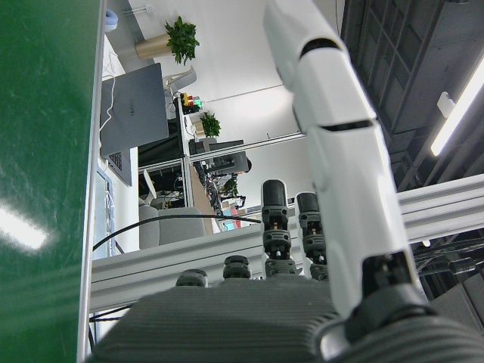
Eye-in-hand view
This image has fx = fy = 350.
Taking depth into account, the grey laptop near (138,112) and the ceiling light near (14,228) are 38.1 inches apart.
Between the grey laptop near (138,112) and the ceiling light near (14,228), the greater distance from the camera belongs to the grey laptop.
